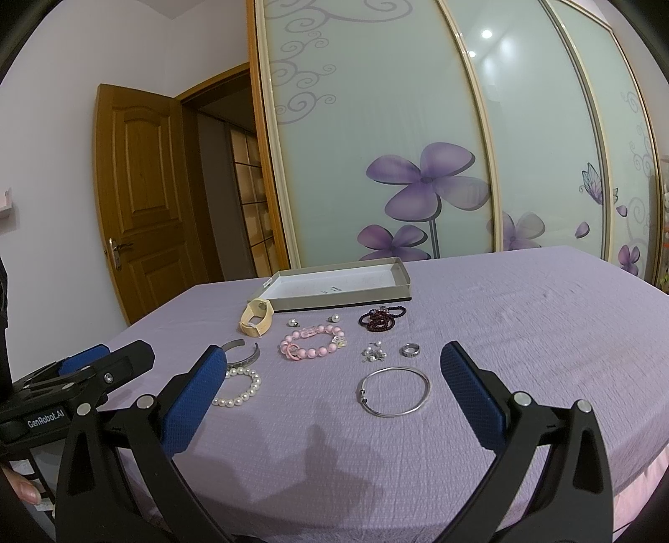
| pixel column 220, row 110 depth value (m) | 2.022 |
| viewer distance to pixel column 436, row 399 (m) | 0.203 |
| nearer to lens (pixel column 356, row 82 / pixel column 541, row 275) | pixel column 541, row 275 |
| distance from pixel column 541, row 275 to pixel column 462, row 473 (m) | 0.448 |
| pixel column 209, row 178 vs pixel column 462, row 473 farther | pixel column 209, row 178 |
